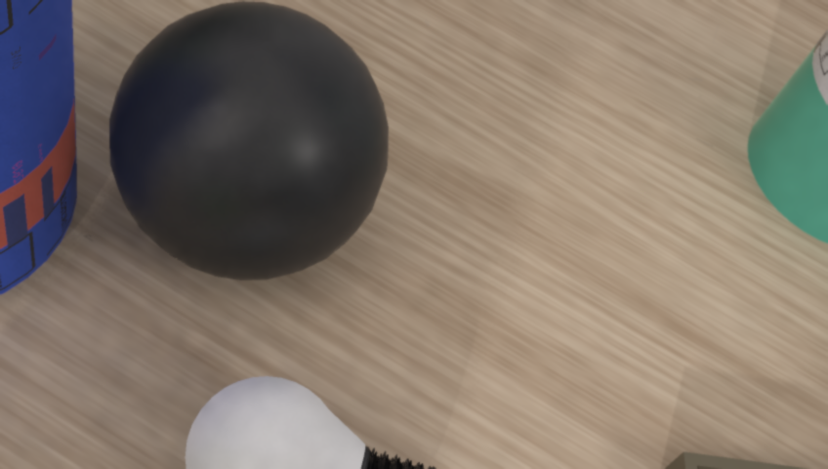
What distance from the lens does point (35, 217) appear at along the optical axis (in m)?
0.239

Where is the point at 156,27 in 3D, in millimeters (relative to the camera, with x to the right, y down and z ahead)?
(-76, -61, 315)

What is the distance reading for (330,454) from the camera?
22.2cm

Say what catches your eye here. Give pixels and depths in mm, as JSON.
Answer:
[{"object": "ball", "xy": [248, 141], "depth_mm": 224}]

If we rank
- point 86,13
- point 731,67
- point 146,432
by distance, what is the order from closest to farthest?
point 146,432 → point 86,13 → point 731,67

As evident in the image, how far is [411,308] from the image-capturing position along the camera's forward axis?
0.282 metres

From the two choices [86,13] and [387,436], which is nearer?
[387,436]

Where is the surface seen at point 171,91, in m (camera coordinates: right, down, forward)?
(-0.052, -0.031, 0.228)

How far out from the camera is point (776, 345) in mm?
304

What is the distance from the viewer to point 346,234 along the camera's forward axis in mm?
250

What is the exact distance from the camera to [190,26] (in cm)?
23.7

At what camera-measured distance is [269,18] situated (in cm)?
23.8

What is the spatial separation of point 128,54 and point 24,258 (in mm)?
84

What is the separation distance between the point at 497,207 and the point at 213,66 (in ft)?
0.357

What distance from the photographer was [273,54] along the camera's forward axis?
230 mm

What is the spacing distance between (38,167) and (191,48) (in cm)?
4.1

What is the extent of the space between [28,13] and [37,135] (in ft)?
0.114

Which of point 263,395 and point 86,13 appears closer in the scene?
point 263,395
